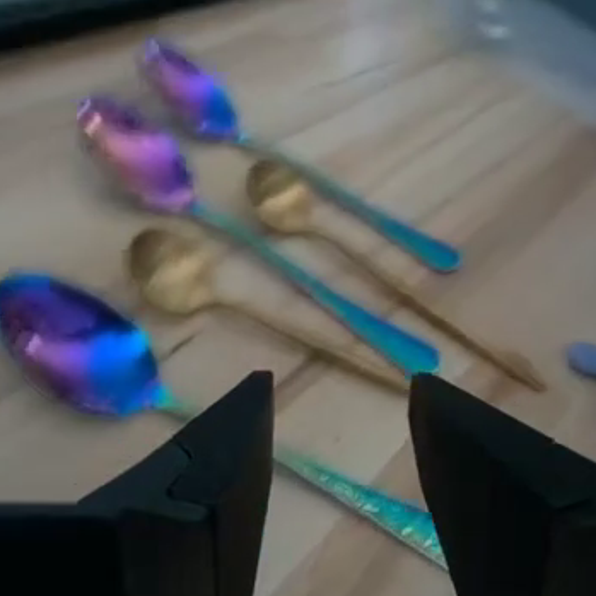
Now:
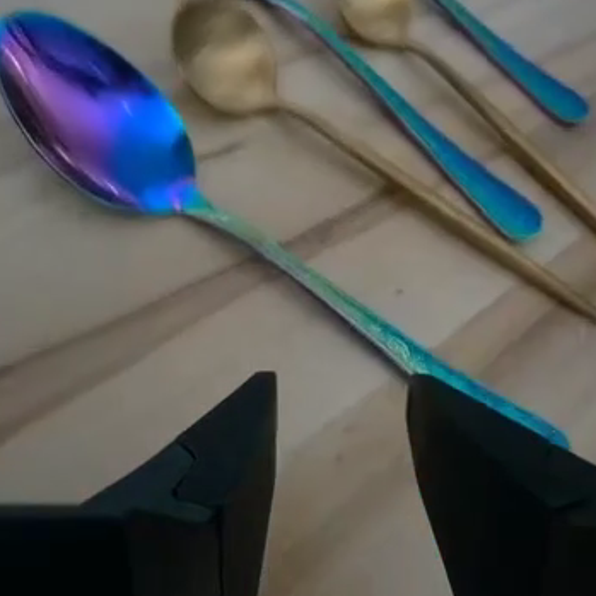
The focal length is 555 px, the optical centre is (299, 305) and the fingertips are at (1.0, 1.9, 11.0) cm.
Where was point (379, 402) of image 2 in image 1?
[336, 538]
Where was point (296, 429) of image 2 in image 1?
[273, 574]
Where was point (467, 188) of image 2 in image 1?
[375, 343]
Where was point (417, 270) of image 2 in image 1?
[348, 418]
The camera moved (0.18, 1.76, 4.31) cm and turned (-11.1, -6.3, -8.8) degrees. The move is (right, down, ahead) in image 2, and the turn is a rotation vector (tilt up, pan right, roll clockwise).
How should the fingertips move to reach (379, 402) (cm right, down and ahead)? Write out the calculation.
Same point in image 1: (336, 538)
Lens distortion: small
With the camera's turn undone = (336, 538) rotated by (11.1, 6.3, 8.8) degrees = (367, 429)
Shift in y = 429 - 402 = 27 px
Pixels from centre = 429 - 305 = 124 px
Depth = (focal length · move down - pixels from centre · move ahead) / shift = (555 · 1.76 - 124 · 4.31) / 27 = (976.8 - 534.44) / 27 = 442.36 / 27 = 16.4 cm
Right of the camera = (x - centre x) · depth / focal length = (379 - 299) · 16.4 / 555 = 2.4 cm
Down from the camera = (y - centre y) · depth / focal length = (402 - 305) · 16.4 / 555 = 2.9 cm
Offset = (right, down, depth) - fingertips = (2.4, 2.9, 16.4) - (1.0, 1.9, 11.0) = (1.4, 1.0, 5.4) cm
Between the fingers? no
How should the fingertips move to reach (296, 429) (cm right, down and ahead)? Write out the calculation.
Same point in image 1: (273, 574)
Lens distortion: small, but the shift is too small to rely on once the turn is undone
Estimated depth ≈ 14.5 cm
Right of the camera = (x - centre x) · depth / focal length = (296 - 299) · 14.5 / 555 = -0.1 cm
Down from the camera = (y - centre y) · depth / focal length = (429 - 305) · 14.5 / 555 = 3.2 cm
Offset = (right, down, depth) - fingertips = (-0.1, 3.2, 14.5) - (1.0, 1.9, 11.0) = (-1.1, 1.3, 3.5) cm
Between the fingers? no
